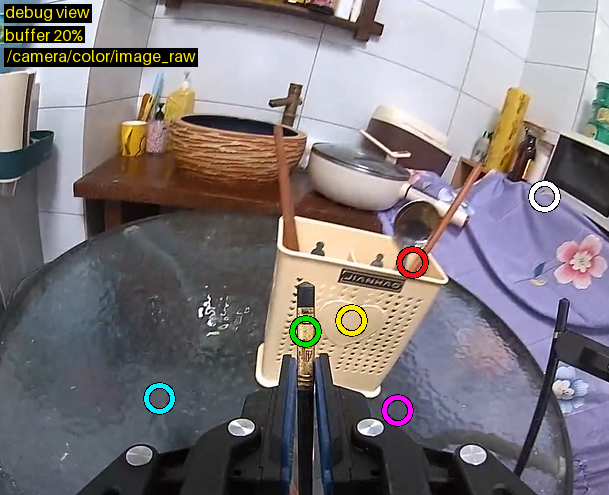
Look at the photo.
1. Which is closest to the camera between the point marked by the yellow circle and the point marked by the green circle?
the point marked by the green circle
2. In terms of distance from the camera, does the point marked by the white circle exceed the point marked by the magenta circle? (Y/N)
Y
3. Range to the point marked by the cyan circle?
approx. 26.4 centimeters
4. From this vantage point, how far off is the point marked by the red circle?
approx. 31.1 centimeters
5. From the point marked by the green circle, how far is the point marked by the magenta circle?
approx. 26.2 centimeters
